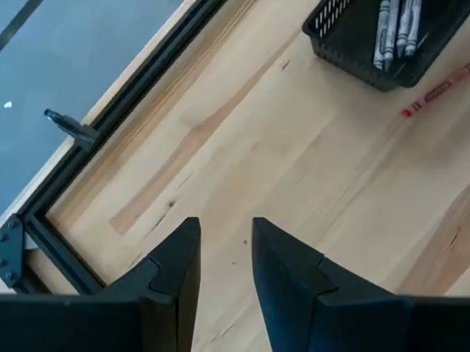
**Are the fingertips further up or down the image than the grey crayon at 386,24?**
In the image, the fingertips appear further down.

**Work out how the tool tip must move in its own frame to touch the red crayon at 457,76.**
24.3 cm to the right, 4.5 cm up and 22.9 cm forward in the gripper frame.

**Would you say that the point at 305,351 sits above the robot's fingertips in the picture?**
No.

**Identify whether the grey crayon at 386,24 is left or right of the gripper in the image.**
Hmm, right.

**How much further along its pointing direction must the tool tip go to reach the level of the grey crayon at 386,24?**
26.1 cm.

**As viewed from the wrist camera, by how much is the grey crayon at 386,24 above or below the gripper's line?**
9.4 cm up in the tool frame.

